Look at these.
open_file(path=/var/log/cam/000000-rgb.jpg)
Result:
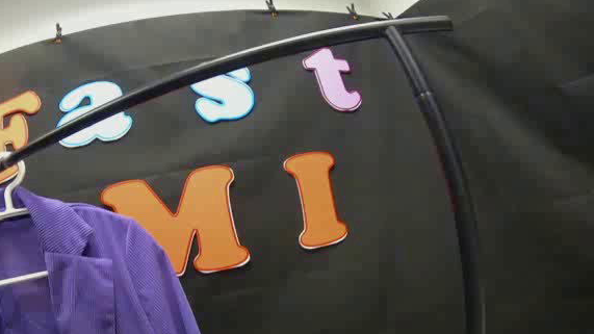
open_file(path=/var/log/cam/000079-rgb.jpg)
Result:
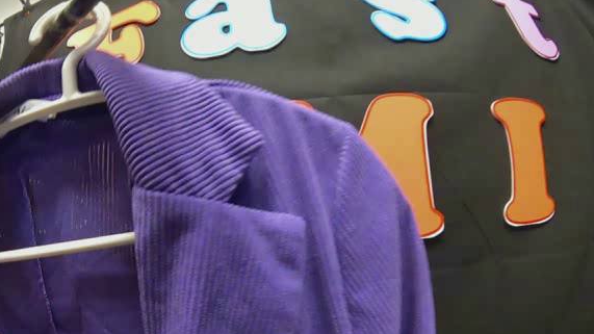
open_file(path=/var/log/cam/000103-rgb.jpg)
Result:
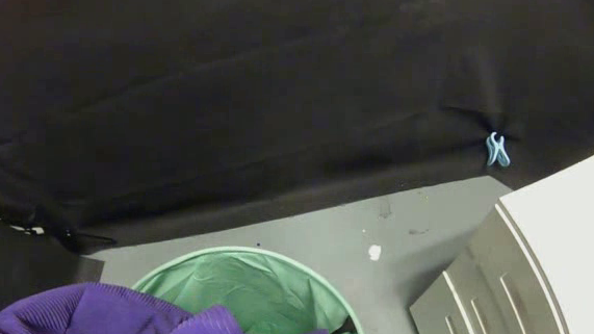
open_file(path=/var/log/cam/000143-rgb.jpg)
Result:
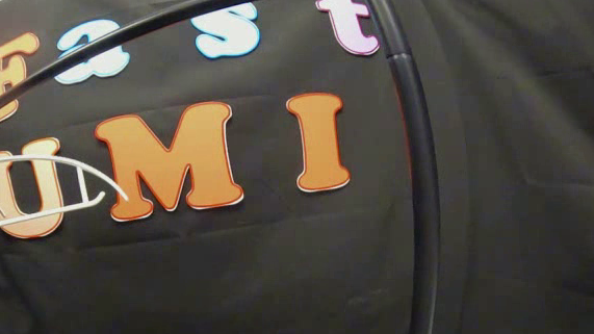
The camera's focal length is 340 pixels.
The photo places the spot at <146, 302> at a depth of 84.8 cm.
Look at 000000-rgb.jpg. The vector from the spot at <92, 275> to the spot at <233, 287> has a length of 55.6 cm.
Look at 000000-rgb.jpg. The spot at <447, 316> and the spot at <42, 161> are 146.1 cm apart.
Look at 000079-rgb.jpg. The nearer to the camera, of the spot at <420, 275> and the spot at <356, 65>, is the spot at <420, 275>.
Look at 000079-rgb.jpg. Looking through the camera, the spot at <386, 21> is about 70.7 cm away.
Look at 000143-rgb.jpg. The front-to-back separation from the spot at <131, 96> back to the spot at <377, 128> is 18.4 cm.
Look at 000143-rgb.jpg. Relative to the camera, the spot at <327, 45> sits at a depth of 98.2 cm.
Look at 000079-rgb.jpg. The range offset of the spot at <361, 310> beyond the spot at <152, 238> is 4.0 cm.
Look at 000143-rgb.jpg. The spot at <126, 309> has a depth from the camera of 83.7 cm.
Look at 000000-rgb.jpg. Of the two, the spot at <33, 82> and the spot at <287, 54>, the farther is the spot at <33, 82>.
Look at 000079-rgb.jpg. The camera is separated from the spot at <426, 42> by 69.0 cm.
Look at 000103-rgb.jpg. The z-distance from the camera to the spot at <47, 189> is 74.8 cm.
